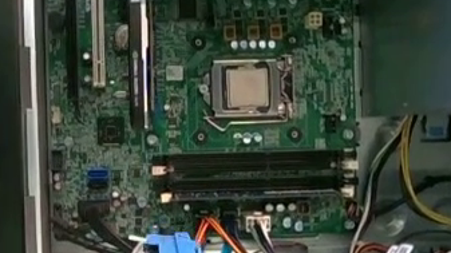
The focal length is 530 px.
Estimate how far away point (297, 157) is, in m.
0.418
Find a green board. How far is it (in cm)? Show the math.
Location: (276, 11)
Opposite edges: (49, 86), (354, 79)
Size in pixels = √((354 - 49)² + (86 - 79)²) = 305 px
Physical size ≈ 24.3 cm
Distance = focal length · physical size / size in pixels = 530 · 24.3 / 305 = 42.2 cm
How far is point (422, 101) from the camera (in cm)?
33.4
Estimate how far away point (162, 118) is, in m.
0.420
